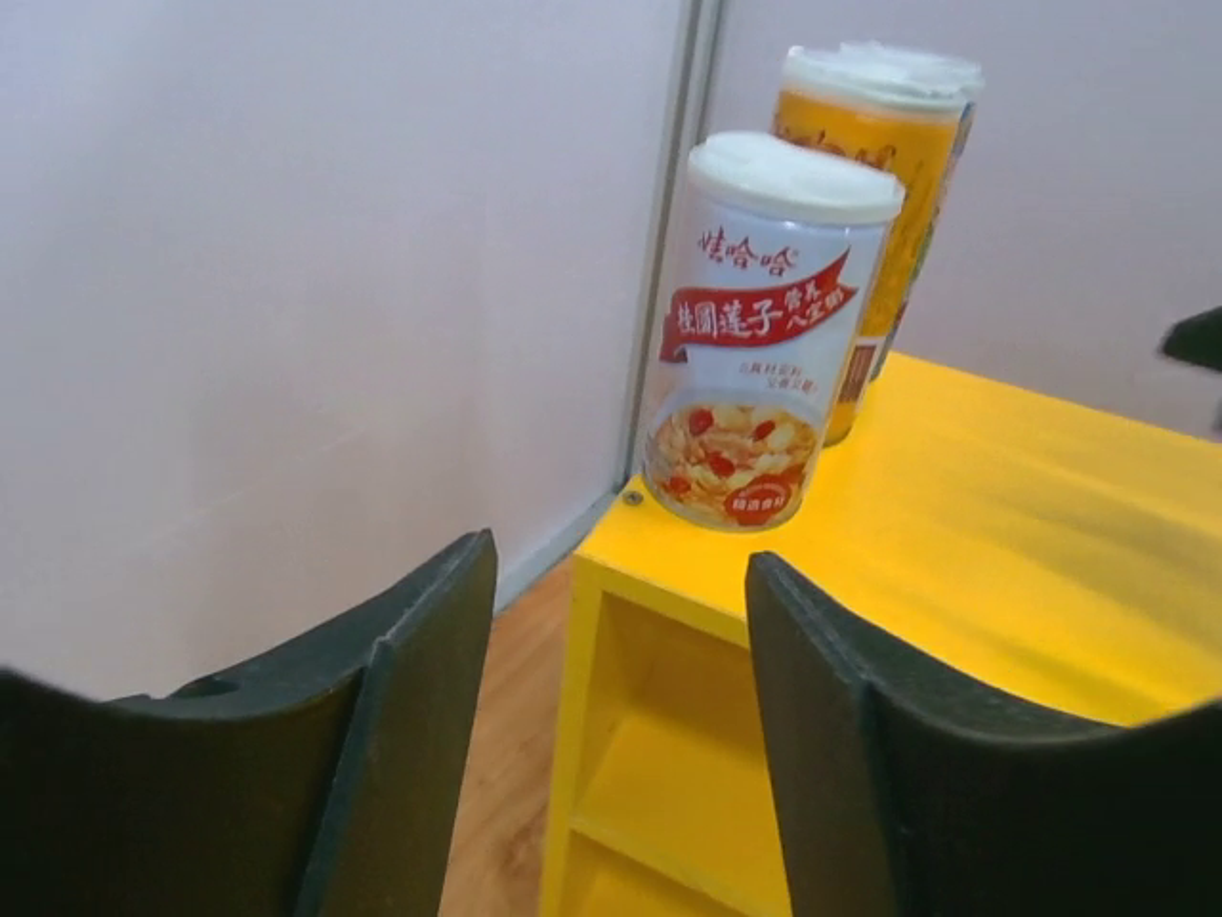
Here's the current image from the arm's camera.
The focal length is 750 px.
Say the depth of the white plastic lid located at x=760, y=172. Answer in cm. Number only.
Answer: 21.3
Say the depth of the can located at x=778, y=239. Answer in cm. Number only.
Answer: 20.9
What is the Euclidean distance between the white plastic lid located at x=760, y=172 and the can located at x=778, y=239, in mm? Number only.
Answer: 21
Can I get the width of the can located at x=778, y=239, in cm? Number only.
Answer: 6.1
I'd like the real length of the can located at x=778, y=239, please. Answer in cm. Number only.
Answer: 12.7
